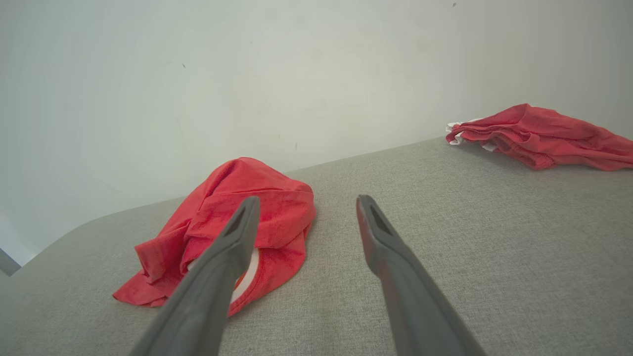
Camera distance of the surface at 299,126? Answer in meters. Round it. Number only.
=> 0.58
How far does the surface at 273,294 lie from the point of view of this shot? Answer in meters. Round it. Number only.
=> 0.22
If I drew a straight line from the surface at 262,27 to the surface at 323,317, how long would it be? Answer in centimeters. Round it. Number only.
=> 55
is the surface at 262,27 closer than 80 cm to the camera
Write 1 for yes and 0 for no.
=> 1
